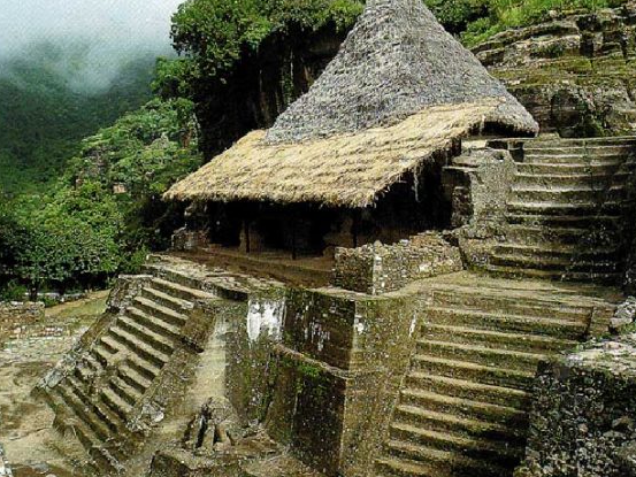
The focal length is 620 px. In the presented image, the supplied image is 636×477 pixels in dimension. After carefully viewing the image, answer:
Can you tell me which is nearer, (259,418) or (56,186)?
(259,418)

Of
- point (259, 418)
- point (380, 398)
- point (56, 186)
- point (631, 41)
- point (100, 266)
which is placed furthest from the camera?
point (56, 186)

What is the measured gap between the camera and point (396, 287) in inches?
311

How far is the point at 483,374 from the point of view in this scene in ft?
22.0

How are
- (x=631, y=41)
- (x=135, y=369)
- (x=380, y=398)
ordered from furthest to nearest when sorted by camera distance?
1. (x=631, y=41)
2. (x=135, y=369)
3. (x=380, y=398)

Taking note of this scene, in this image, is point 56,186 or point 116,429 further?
point 56,186

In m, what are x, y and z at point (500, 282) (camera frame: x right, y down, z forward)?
(2.45, 0.59, 8.37)

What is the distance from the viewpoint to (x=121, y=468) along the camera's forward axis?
7.87 m

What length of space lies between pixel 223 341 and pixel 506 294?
12.7ft

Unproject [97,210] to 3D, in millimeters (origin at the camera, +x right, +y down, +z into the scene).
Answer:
(-9950, -1244, 27638)

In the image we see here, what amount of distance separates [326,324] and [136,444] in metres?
3.08

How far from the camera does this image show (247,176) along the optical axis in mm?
12465

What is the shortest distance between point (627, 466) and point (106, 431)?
748cm

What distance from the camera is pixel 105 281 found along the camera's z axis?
23003 mm

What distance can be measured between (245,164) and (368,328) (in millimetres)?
7365

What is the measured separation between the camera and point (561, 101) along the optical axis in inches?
488

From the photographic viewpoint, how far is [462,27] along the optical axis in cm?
1936

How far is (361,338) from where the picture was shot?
6.95 m

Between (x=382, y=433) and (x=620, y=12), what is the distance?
11.4 metres

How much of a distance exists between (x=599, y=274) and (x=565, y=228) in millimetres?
1054

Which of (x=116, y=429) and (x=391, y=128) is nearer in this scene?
(x=116, y=429)

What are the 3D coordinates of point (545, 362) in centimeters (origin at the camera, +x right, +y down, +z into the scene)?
(176, 96, 482)

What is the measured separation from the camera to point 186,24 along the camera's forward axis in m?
21.3
